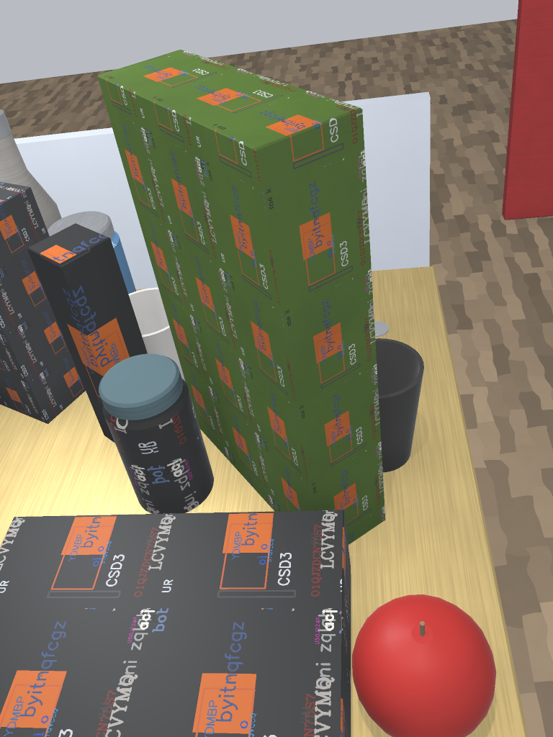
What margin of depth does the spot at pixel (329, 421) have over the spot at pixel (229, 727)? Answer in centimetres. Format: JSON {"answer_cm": 6.8}
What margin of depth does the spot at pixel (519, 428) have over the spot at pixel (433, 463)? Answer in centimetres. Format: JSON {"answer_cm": 112.6}
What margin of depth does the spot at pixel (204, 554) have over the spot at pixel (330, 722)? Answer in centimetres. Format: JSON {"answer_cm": 8.5}
